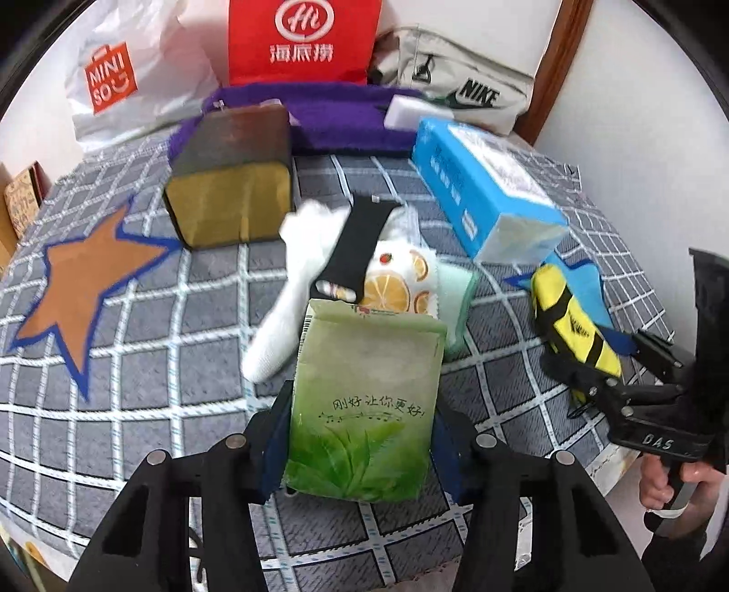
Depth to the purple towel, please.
31.2 cm.

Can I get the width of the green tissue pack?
5.0 cm.

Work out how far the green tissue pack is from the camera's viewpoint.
9.4 cm.

